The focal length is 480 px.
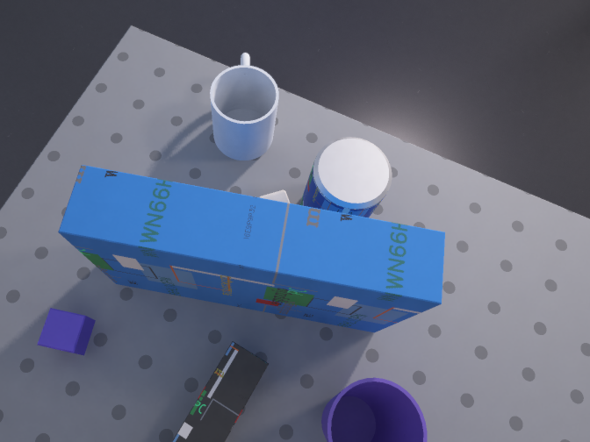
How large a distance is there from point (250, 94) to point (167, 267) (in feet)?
0.836

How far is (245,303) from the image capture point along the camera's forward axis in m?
0.477

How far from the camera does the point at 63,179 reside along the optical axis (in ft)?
1.731

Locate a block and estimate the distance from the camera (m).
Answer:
(67, 331), 0.441 m

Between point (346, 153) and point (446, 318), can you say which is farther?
point (446, 318)

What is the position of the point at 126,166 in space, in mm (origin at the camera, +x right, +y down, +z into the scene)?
(-193, -63, 542)

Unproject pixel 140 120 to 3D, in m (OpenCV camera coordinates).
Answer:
(-0.185, -0.120, 0.563)

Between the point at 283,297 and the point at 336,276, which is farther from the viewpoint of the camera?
the point at 283,297

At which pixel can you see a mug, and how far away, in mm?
(243,103), 569 mm

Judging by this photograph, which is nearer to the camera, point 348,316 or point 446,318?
point 348,316

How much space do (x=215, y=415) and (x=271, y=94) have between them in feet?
1.078

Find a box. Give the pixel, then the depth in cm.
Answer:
[254,251], 34.3 cm

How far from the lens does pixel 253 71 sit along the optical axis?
1.678ft

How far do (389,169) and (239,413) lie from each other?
0.855ft

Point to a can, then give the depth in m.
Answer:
[348, 177], 0.446 m

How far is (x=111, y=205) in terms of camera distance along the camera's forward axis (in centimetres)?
34.2

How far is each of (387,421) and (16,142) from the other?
1350mm

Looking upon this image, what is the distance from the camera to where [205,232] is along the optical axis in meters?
0.343

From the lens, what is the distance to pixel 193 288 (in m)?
0.444

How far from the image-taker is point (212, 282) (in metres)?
0.408

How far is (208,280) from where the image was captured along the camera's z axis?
1.314 feet
